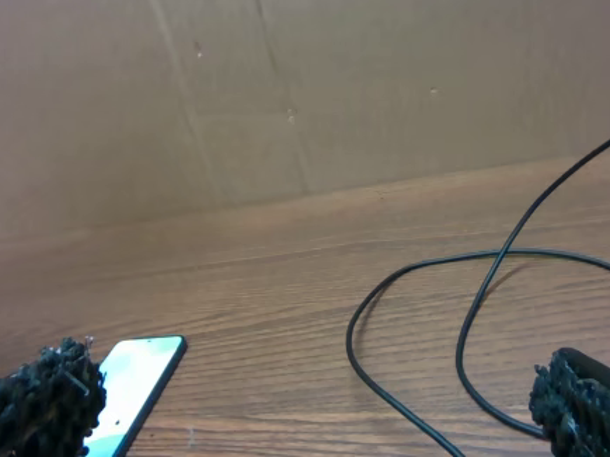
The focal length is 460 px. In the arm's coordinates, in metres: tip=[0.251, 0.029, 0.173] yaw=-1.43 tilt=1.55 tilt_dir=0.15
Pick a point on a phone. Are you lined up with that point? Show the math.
Phone: pixel (138, 366)
Going straight down, the gripper lands: below the image
Error right in the image ≈ -0.213 m
Error up in the image ≈ 0.217 m
Image right, in the arm's axes = (cos(yaw), sin(yaw)) = (cos(-1.43), sin(-1.43)) = (0.140, -0.990)
Image up, in the arm's axes = (-sin(yaw), cos(yaw)) = (0.990, 0.140)
Move = error right × image right + error up × image up = -0.213 × (0.140, -0.990) + 0.217 × (0.990, 0.140) = (0.185, 0.241) m
New position = tip + move = (0.251, 0.029) + (0.185, 0.241) = (0.436, 0.270) m
Length of the move = √(0.185² + 0.241²) = 0.304 m
Lined up (within 0.02 m)? 0.304 ≥ 0.02, so no
